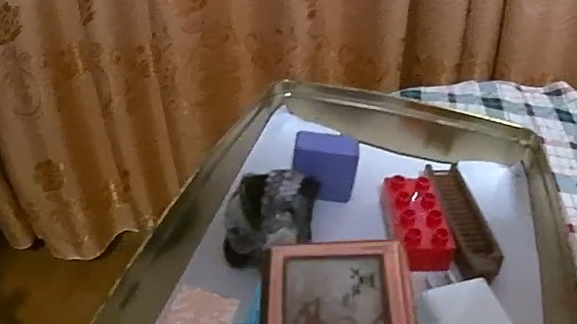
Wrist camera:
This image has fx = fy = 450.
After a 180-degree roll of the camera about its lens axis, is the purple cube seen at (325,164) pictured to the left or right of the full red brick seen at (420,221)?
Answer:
right
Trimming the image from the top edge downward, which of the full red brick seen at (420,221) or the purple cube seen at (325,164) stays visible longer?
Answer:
the full red brick
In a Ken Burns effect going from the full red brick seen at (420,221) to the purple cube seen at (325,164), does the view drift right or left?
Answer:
left
